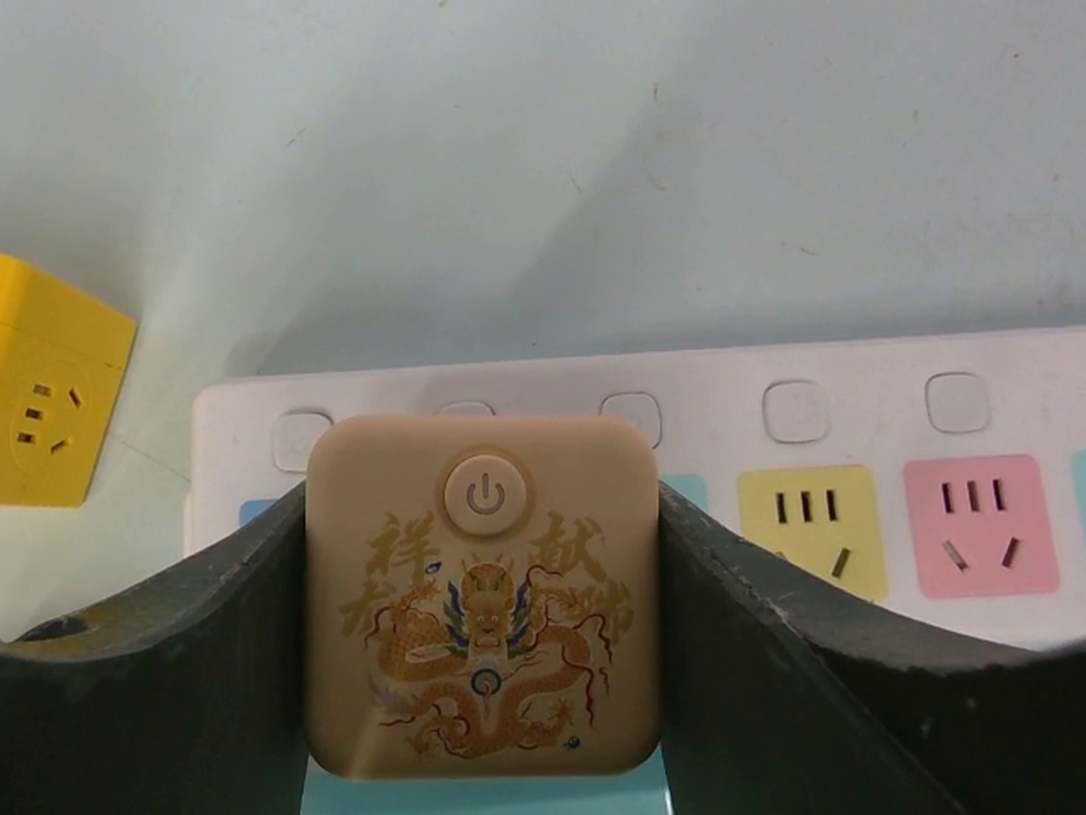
<question>Which side border of the image, right or left, has less space between it and the white power strip near 961,471? Return JSON.</question>
<answer>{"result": "right"}</answer>
<question>If you covered the half of the photo that does show the white power strip near 961,471, which half would stay visible, left or right? Return JSON.</question>
<answer>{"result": "left"}</answer>
